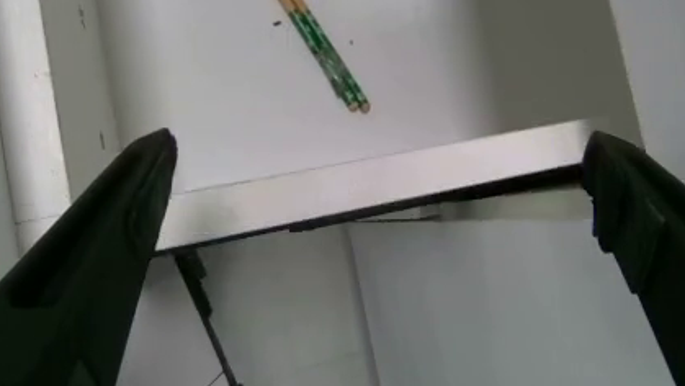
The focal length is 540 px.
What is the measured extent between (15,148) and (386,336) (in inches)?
15.58

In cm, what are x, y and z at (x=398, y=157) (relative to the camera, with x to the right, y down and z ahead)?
(2.1, -1.4, 20.2)

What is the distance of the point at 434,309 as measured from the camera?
0.387 meters

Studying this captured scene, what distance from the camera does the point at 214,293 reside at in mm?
600

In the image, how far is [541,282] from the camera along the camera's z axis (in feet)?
0.849

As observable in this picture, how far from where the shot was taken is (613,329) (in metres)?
0.216

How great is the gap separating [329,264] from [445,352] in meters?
0.259

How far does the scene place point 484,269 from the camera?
0.310m

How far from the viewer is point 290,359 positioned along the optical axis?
0.606 m

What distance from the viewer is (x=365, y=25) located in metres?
0.346

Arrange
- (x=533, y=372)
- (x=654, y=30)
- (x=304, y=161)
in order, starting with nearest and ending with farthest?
(x=654, y=30)
(x=533, y=372)
(x=304, y=161)

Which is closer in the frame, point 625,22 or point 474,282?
point 625,22

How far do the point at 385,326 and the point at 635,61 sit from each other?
0.374m

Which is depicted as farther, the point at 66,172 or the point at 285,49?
the point at 285,49

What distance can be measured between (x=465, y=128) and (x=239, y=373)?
0.398 metres

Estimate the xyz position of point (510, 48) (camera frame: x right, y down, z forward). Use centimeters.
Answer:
(11.6, -10.0, 36.1)

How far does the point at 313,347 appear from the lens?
61.1 centimetres

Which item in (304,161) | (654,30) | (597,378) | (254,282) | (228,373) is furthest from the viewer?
(254,282)

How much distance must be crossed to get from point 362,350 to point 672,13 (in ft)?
1.672

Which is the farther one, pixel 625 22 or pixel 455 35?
pixel 455 35

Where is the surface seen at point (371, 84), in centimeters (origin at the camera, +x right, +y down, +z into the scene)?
(1.9, -7.1, 34.5)

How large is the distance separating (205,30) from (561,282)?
0.805 feet

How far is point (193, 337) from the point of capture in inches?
17.46
